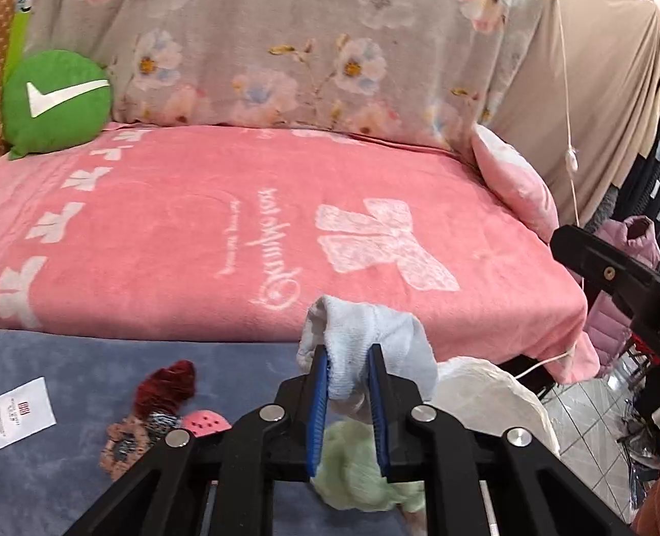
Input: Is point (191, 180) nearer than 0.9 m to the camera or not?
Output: yes
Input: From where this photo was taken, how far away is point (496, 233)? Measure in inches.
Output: 26.6
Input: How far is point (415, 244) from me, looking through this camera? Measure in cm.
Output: 54.8
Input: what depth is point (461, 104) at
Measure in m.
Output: 0.881
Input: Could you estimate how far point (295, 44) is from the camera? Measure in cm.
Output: 67.8
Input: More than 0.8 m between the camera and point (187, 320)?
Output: no
